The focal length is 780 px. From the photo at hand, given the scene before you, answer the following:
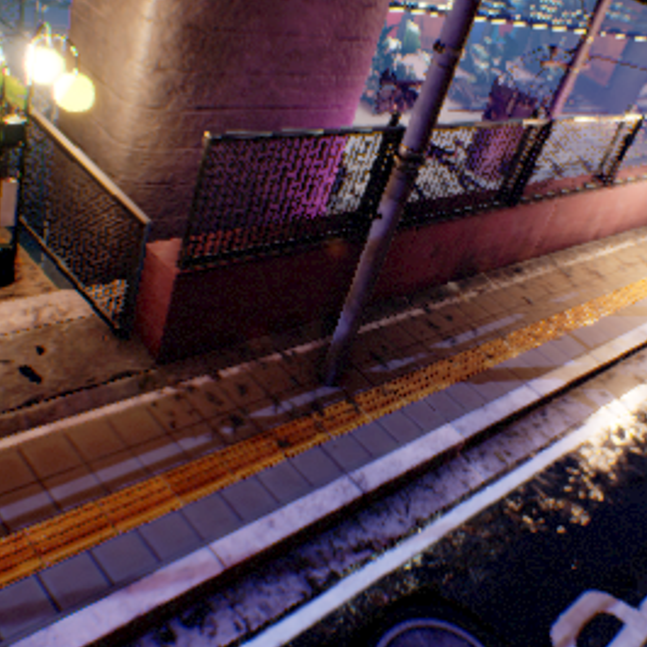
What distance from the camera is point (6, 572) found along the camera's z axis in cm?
515

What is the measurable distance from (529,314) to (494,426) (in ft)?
7.75

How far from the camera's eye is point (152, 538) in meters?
5.60

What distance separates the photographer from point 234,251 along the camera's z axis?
6.65 m

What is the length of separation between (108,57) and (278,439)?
3.86 metres

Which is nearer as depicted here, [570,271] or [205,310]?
[205,310]

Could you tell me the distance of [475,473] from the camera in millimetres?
7287

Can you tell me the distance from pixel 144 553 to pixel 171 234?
12.8 feet

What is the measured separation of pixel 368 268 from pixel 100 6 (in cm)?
349

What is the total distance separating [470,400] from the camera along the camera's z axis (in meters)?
7.85

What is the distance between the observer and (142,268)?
21.0ft

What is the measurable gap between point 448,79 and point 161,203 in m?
3.56

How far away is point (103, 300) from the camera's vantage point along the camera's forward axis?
7184mm

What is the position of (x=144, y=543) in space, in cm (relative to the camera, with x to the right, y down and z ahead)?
(-118, 149, 556)

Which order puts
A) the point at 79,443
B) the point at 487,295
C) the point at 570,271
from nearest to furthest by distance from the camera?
1. the point at 79,443
2. the point at 487,295
3. the point at 570,271

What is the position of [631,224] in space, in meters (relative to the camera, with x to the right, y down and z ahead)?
(5.35, -1.72, 12.85)

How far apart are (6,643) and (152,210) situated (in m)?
4.46

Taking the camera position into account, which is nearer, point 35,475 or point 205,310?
point 35,475

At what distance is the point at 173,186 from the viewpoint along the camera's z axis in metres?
8.07

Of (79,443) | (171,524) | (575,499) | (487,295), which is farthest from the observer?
(487,295)

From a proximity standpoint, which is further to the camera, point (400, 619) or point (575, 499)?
point (575, 499)

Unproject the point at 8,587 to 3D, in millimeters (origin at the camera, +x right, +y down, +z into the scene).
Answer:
(-1878, 1594, 5078)

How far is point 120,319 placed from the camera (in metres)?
6.80
